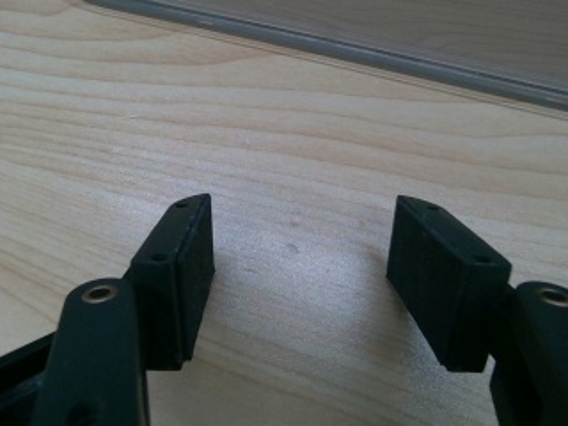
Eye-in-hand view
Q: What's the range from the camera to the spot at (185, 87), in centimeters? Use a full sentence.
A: The spot at (185, 87) is at a depth of 14.5 cm.
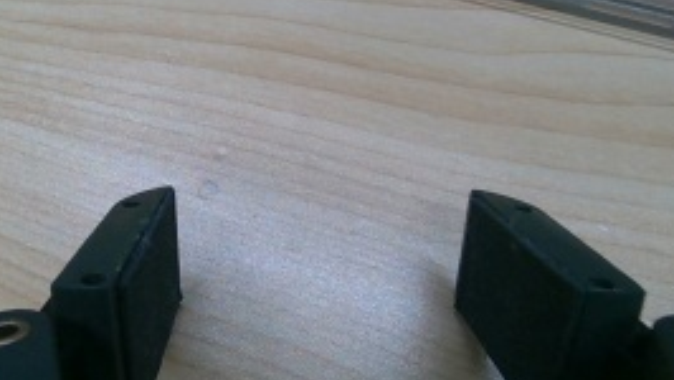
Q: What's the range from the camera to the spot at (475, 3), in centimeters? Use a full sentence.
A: The spot at (475, 3) is at a depth of 16.1 cm.
